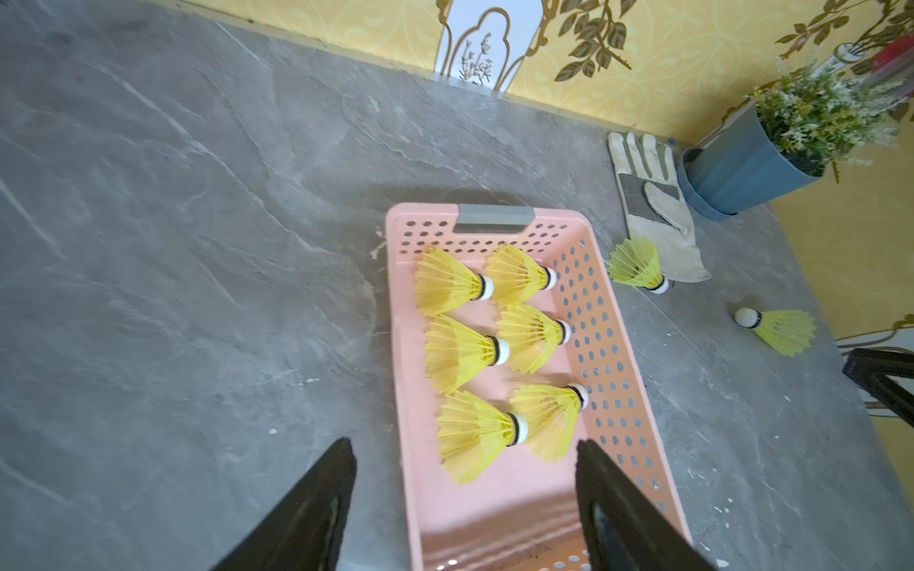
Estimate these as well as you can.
In the gripper's forward direction, the gap from the tips to the pink storage box located at (502, 522) measures 9.7 cm.
The in-plane displacement between the gripper axis and the pink storage box located at (502, 522) amounts to 3.9 cm right and 22.1 cm down.
The straight-line distance between the gripper tips and the shuttlecock located at (477, 431) is 17.5 cm.
